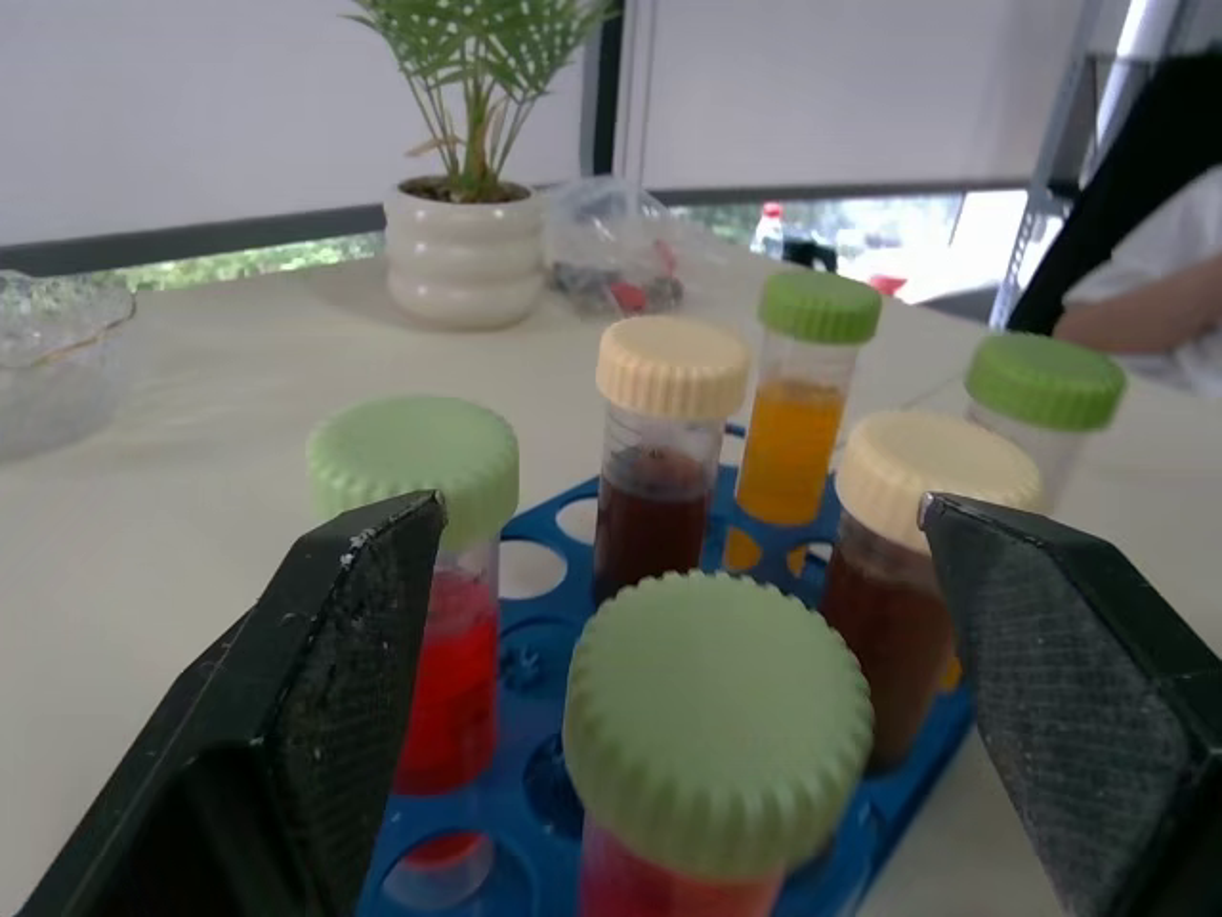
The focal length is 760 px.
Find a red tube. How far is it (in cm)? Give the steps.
Location: (716, 755)
Opposite edges: (564, 743), (871, 743)
Size in the image = 871 - 564 = 307 px
Physical size ≈ 3.8 cm
Distance from the camera = focal length * physical size / size in the image = 760 * 3.8 / 307 = 9.4 cm
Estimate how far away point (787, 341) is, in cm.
22.2
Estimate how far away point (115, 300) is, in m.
0.407
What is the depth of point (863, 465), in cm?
13.4
